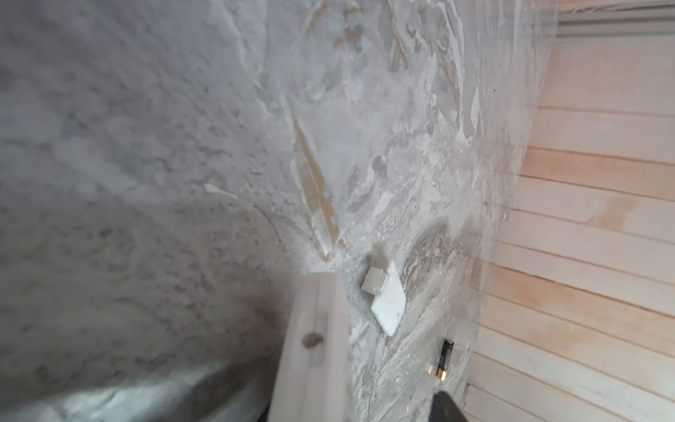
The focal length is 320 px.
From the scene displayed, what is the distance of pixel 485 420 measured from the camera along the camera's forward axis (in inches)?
27.84

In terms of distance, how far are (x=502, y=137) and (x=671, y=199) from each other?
0.424 metres

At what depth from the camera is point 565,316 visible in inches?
23.89

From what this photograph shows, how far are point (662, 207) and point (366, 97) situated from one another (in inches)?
26.96

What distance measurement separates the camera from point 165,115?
0.067 metres

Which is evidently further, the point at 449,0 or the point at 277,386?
the point at 449,0

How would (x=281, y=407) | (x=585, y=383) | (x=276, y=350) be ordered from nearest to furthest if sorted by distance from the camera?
(x=281, y=407)
(x=276, y=350)
(x=585, y=383)

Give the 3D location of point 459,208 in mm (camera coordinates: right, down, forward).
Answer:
(106, -2, 269)

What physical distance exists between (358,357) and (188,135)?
136 millimetres

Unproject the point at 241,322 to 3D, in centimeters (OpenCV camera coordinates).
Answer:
(-2.8, 3.1, 9.4)

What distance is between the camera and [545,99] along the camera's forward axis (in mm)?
610

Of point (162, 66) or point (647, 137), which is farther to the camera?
point (647, 137)

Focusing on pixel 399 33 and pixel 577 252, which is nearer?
pixel 399 33

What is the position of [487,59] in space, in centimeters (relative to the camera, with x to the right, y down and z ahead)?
(11.4, -10.7, 24.0)

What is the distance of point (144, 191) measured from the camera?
0.220 feet

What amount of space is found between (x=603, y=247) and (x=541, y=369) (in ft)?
0.888

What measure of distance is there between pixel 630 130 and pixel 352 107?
675mm

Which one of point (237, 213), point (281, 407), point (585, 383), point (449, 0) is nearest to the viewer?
point (281, 407)

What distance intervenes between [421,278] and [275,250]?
153 millimetres

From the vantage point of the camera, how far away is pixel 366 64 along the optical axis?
11.8 cm

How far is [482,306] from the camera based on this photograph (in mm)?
584

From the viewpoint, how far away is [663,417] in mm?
524

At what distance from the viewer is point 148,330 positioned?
7.3cm
